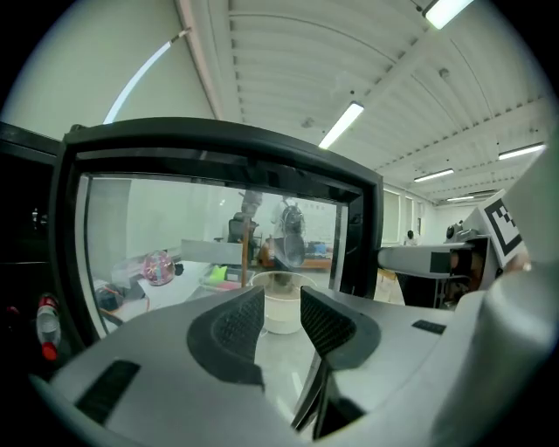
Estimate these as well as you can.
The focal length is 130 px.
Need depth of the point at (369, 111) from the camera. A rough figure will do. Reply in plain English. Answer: Estimated at 1.5 m.
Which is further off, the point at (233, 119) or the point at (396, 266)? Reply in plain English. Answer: The farther one is the point at (233, 119).
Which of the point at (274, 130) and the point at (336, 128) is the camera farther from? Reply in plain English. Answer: I'd go with the point at (274, 130).
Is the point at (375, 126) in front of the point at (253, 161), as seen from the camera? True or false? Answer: false
